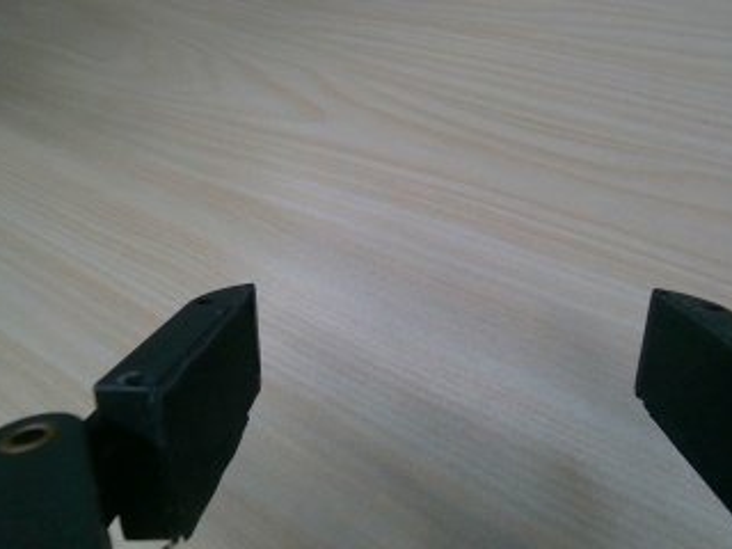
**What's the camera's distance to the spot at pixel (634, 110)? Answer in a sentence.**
The spot at pixel (634, 110) sits 0.190 m from the camera.

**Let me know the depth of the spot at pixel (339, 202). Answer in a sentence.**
The z-distance from the camera to the spot at pixel (339, 202) is 0.180 m.

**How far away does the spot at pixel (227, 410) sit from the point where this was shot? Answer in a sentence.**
The depth of the spot at pixel (227, 410) is 0.081 m.

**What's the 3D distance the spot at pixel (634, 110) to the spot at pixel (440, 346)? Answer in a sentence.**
A straight line from the spot at pixel (634, 110) to the spot at pixel (440, 346) would be 0.130 m long.

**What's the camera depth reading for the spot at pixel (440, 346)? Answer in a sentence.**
From the lens, the spot at pixel (440, 346) is about 0.143 m away.

